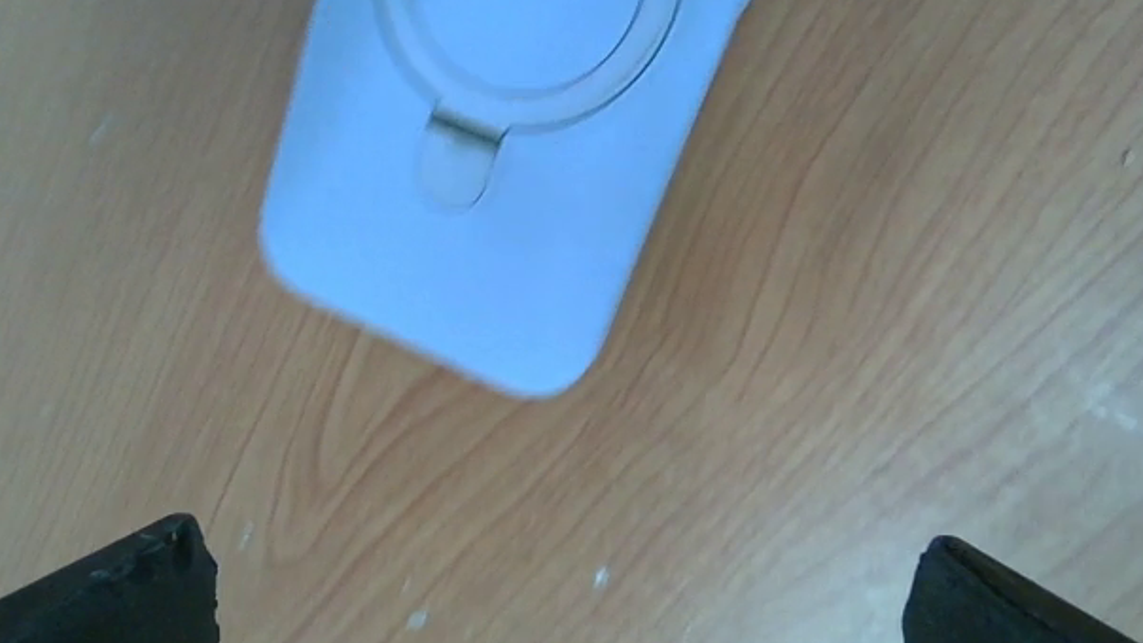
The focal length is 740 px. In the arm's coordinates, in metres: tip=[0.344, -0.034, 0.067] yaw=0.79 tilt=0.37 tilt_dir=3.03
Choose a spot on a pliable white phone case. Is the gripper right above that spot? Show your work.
Pliable white phone case: at (527, 14)
Where the gripper would land: (636, 404)
Offset right in the picture: about -0.019 m
Offset up in the picture: about 0.076 m
Picture right, in the arm's axes = (cos(yaw), sin(yaw)) = (cos(0.79), sin(0.79)) = (0.704, 0.710)
Picture up, in the arm's axes = (-sin(yaw), cos(yaw)) = (-0.710, 0.704)
Move = offset right * picture right + offset up * picture up = -0.019 * (0.704, 0.710) + 0.076 * (-0.710, 0.704) = (-0.067, 0.040) m
Target = tip + move = (0.344, -0.034) + (-0.067, 0.040) = (0.277, 0.006) m
Length of the move = sqrt((-0.067)^2 + 0.040^2) = 0.078 m
Lined up (within 0.02 m)? 0.078 >= 0.02, so no
